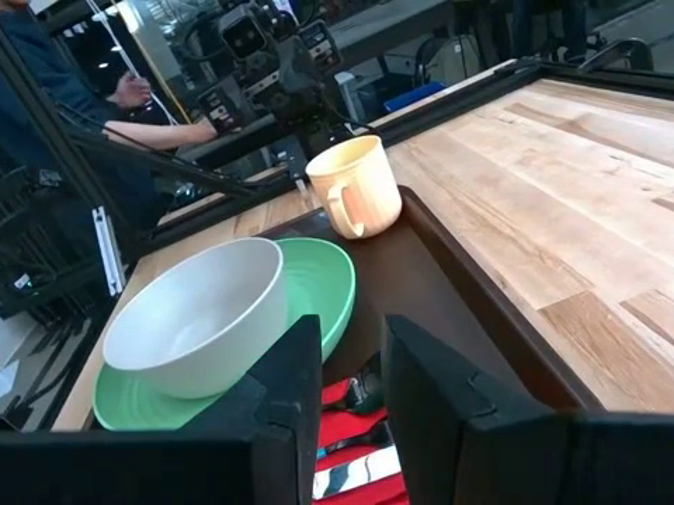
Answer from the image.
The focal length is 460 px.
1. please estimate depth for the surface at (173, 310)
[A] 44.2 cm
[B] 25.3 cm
[A] 44.2 cm
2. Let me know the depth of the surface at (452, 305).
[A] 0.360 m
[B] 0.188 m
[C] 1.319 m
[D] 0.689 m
[A] 0.360 m
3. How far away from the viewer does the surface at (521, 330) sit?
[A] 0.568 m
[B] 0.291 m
[B] 0.291 m
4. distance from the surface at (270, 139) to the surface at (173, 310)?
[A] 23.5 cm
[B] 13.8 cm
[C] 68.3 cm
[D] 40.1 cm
[C] 68.3 cm
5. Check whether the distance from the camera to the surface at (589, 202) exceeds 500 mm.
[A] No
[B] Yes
[A] No
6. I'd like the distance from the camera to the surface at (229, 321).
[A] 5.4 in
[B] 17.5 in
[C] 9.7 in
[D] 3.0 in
[B] 17.5 in
